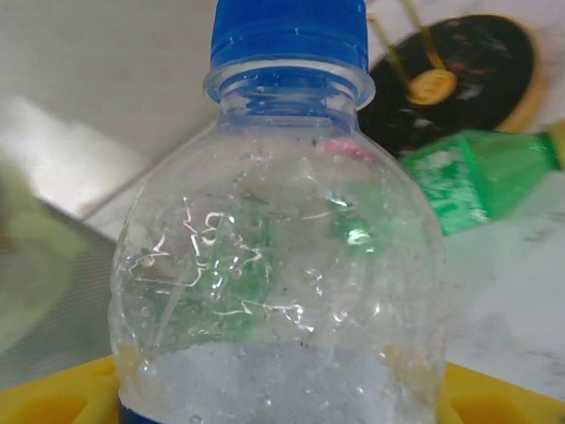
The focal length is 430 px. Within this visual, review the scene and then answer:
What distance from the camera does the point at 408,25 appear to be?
43.5cm

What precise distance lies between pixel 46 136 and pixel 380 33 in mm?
439

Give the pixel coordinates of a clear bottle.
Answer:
(282, 247)

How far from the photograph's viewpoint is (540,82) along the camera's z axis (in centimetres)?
30.4

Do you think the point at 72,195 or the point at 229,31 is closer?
the point at 229,31

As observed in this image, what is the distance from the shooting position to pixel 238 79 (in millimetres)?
89

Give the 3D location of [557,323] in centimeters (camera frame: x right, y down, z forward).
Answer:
(15.5, 6.3, 24.5)

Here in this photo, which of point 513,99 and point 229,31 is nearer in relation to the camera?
point 229,31

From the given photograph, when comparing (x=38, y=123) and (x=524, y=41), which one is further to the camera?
(x=38, y=123)

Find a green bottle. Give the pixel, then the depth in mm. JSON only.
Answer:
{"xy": [493, 188], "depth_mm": 252}

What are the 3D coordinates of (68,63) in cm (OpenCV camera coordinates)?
(-25.0, -17.4, 48.5)

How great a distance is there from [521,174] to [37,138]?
0.559 metres

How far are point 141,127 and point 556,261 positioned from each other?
0.497m

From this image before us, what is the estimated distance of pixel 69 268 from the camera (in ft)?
0.920

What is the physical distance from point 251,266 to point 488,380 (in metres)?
0.046

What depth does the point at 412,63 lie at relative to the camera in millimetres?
376

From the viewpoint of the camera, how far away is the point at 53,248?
26.4 cm

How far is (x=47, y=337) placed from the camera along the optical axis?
0.854 ft

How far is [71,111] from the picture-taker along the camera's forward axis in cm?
53.3
